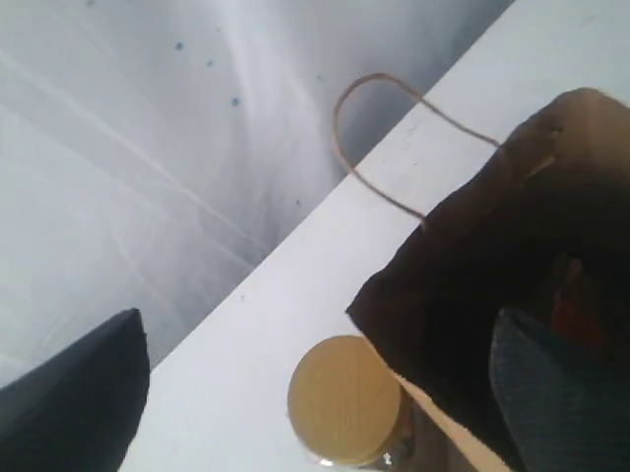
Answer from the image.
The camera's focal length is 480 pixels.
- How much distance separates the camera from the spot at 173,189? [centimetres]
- That's 64 centimetres.
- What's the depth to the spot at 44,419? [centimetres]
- I'd say 8 centimetres.
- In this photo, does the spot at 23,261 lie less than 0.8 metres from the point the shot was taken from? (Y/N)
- Y.
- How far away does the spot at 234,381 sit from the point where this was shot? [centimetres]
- Somewhere near 60 centimetres.
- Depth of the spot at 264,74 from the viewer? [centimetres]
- 62 centimetres.
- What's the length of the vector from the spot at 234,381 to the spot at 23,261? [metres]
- Around 0.29 metres, point to point.
